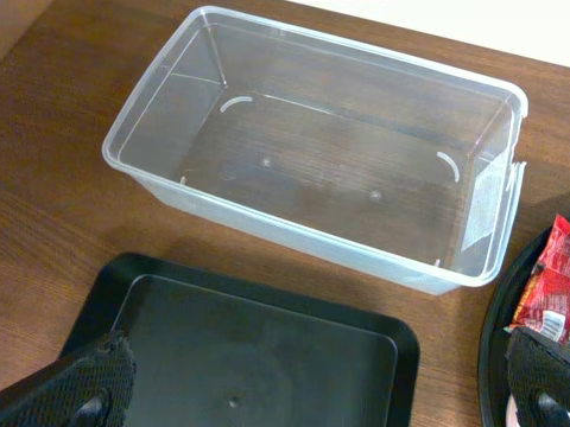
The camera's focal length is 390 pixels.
Query: What's the camera depth reading for point x=468, y=297, in inches? Answer in JSON.
Result: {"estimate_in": 13.3}
Query: Give me the range from the camera to point x=329, y=195. In inches, please. Answer in JSON.
Result: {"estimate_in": 15.4}
Query: For the log: distance between point x=191, y=164 and point x=468, y=297, in inches? Answer in JSON.
Result: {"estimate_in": 12.1}
